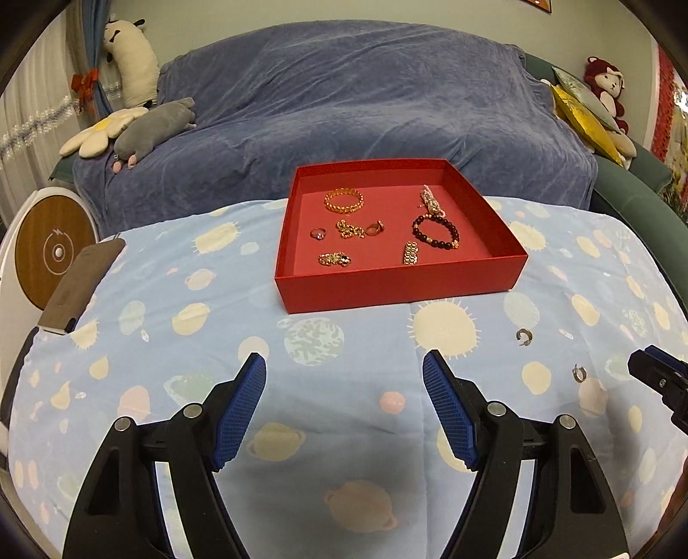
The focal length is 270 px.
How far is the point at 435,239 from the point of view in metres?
0.313

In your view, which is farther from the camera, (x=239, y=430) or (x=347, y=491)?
(x=347, y=491)

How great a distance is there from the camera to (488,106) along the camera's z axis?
2.748 feet

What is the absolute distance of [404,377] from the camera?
20.2 cm

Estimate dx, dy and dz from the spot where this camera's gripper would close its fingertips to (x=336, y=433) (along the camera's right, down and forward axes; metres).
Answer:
(-0.007, 0.070, 0.044)

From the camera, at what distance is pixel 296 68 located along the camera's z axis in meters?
0.839

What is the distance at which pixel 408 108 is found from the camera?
819 mm

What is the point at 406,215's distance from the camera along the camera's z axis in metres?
0.350

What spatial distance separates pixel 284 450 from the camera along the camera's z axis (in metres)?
0.165

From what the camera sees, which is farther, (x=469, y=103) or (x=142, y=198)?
(x=469, y=103)

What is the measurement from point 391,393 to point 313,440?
0.070m

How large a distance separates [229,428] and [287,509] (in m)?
0.123

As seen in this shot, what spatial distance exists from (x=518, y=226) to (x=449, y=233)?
131mm

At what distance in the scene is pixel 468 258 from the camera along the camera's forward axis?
0.943ft

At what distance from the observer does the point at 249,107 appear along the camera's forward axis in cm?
92.1

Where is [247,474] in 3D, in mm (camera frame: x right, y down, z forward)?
(-72, 136, 151)

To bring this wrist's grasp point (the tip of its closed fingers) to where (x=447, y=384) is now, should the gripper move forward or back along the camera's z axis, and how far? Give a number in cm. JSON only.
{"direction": "back", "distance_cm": 4.0}

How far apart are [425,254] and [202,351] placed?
0.849 feet

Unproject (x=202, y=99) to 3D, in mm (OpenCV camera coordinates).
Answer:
(-727, -966, 951)

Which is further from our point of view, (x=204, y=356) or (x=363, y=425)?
(x=204, y=356)

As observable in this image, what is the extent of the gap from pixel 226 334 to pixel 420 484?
21.1cm

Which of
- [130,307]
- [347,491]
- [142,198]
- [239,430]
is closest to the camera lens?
[239,430]

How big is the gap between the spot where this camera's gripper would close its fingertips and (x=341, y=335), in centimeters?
10.2

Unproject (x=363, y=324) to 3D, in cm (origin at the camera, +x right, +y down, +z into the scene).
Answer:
(1.6, 3.1, 24.0)

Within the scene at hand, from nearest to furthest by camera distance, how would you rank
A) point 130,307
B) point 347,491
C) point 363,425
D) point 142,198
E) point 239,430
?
point 239,430
point 347,491
point 363,425
point 130,307
point 142,198

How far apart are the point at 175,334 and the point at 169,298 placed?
0.194 ft

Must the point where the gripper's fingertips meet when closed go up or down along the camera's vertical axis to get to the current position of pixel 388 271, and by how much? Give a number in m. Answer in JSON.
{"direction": "up", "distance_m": 0.049}
